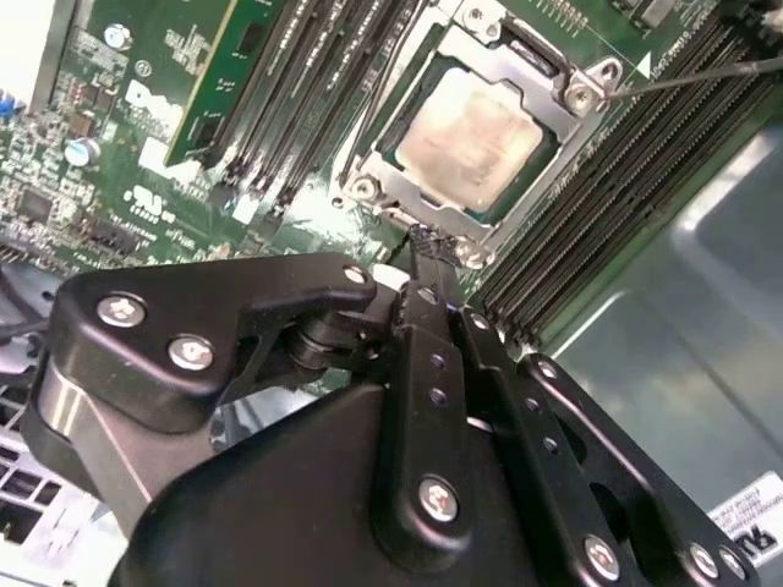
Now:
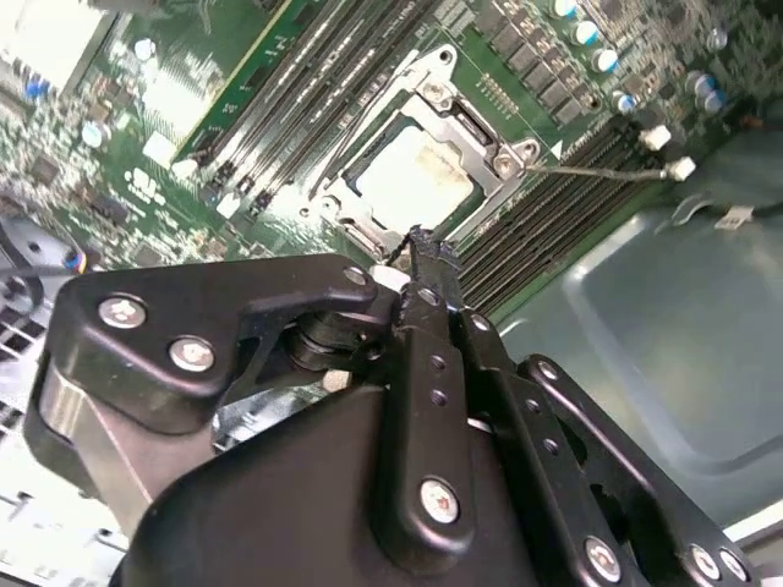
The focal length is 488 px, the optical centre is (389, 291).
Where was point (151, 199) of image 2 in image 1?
[158, 218]
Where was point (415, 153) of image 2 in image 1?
[463, 103]
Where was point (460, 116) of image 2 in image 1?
[514, 44]
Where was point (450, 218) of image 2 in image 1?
[516, 180]
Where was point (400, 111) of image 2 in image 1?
[437, 52]
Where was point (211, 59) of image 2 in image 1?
[195, 33]
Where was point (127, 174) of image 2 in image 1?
[127, 193]
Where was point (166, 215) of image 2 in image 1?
[180, 234]
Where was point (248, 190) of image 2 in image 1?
[267, 186]
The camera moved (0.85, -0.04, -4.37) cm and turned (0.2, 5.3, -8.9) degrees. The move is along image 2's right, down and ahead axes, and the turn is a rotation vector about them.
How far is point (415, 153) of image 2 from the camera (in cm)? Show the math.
Same point in image 1: (463, 103)
Lens distortion: small
Without the rotation = (463, 103) rotated by (-0.2, -5.3, 8.9) degrees = (445, 117)
Parallax in y = 117 - 153 = -36 px
Pixels from centre = 117 - 291 = -174 px
Depth = (focal length × move down - pixels from centre × move ahead) / parallax = (488 × (-0.04) - (-174) × (-4.37)) / (-36) = (-19.52 - 760.38) / (-36) = -779.9 / (-36) = 21.7 cm
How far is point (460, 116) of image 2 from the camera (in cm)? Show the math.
Same point in image 1: (514, 44)
Lens distortion: small
Without the rotation = (514, 44) rotated by (-0.2, -5.3, 8.9) degrees = (502, 70)
Parallax in y = 70 - 116 = -46 px
Pixels from centre = 70 - 291 = -221 px
Depth = (focal length × move down - pixels from centre × move ahead) / parallax = (488 × (-0.04) - (-221) × (-4.37)) / (-46) = (-19.52 - 965.77) / (-46) = -985.29 / (-46) = 21.4 cm
